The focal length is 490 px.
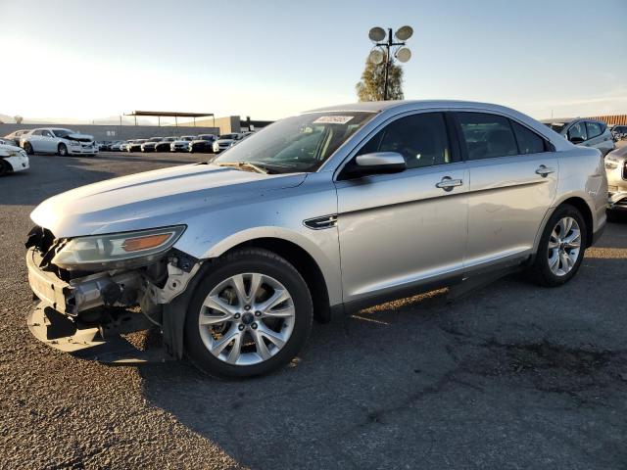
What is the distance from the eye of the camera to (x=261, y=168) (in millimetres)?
3506

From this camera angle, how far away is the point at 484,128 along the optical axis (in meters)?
4.17

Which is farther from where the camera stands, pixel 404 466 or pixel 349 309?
pixel 349 309

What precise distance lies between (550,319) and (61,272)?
3.57m

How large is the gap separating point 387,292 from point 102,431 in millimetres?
1942

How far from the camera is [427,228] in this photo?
356 centimetres

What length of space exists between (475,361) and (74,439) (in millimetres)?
2397

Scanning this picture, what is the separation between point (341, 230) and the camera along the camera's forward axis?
3170 mm

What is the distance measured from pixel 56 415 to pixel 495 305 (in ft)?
11.2

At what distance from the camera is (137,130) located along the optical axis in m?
74.4

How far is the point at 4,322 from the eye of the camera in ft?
12.7

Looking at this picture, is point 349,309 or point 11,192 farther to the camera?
point 11,192

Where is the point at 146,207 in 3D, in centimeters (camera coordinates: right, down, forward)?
(-96, -16, 283)

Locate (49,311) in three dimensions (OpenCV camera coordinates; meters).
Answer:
(-1.59, 0.46, 2.97)

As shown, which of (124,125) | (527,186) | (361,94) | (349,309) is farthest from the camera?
(124,125)

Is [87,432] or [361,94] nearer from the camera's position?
[87,432]

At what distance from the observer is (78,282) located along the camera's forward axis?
271 centimetres

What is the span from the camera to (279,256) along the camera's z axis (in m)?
3.09

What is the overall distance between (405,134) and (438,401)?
1932 mm

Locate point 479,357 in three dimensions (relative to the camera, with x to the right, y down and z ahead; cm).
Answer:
(111, 82, 331)

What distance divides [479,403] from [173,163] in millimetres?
21049

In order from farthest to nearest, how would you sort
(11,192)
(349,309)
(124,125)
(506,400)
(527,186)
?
1. (124,125)
2. (11,192)
3. (527,186)
4. (349,309)
5. (506,400)

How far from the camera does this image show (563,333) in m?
3.69
